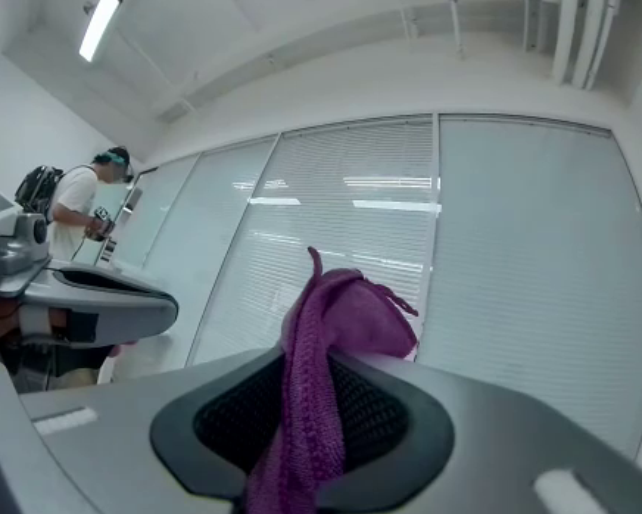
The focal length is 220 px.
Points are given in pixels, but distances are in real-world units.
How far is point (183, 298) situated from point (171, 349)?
14.09 inches

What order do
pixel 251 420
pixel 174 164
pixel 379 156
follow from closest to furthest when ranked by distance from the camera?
pixel 251 420 < pixel 379 156 < pixel 174 164

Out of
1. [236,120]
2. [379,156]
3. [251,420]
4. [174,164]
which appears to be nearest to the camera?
[251,420]

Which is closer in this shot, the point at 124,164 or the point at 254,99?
the point at 124,164

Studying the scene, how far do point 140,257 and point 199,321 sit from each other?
1.361 meters

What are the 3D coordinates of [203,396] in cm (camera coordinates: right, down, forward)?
(-3.6, 4.5, 5.9)

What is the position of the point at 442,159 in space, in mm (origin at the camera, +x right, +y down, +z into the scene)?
(602, -465, 967)

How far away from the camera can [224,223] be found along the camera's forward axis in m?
1.449

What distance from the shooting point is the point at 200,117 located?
8.409 feet

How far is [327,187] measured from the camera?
3.910 ft

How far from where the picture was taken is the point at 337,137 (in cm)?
130.2

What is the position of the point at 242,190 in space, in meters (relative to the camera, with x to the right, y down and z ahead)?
(-0.566, -0.477, 1.495)

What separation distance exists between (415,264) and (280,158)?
114.7 cm

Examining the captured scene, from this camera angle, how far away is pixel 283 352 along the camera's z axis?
100 mm

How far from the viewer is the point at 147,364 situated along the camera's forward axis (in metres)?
1.291

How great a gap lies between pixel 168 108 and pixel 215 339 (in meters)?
3.890

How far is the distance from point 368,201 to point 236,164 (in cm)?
121.7

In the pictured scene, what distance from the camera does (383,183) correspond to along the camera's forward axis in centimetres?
106.0

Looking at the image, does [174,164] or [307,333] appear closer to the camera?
[307,333]

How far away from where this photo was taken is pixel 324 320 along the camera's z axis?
111mm

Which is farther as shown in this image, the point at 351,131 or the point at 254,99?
the point at 254,99

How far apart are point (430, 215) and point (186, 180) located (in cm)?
225.5

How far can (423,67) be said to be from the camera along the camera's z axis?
1.201 meters
